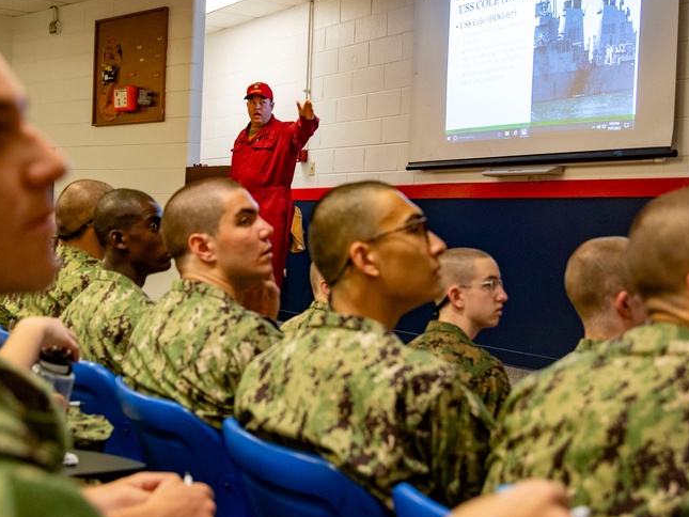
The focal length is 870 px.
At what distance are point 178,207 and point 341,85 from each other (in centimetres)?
426

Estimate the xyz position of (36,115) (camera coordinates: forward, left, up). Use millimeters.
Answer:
(7658, 2786, 1293)

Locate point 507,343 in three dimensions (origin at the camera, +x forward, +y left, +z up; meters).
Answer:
(5.54, -1.01, -0.53)

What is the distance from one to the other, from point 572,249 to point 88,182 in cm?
283

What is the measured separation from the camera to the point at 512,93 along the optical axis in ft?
17.9

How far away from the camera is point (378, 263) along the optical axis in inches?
77.5

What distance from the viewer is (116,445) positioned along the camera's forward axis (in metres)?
2.54

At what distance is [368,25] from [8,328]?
394 centimetres

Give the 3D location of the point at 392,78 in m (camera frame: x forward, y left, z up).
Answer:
(6.32, -0.35, 1.30)

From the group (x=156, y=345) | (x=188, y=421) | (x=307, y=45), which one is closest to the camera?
(x=188, y=421)

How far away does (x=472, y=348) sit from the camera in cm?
278

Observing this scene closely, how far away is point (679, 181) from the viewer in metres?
4.70

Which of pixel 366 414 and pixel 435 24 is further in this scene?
pixel 435 24

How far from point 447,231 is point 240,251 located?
3505 mm

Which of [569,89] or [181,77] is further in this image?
[181,77]

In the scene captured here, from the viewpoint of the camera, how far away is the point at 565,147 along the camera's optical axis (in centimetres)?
517

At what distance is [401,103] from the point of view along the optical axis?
6.26 m

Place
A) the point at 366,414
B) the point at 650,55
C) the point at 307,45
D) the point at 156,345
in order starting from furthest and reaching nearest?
the point at 307,45 → the point at 650,55 → the point at 156,345 → the point at 366,414

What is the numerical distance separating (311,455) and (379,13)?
5363 mm

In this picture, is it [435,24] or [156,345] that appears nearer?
[156,345]

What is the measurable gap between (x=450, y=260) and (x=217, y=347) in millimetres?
1200

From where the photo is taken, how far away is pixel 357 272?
197 centimetres

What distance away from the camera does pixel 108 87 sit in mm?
7077
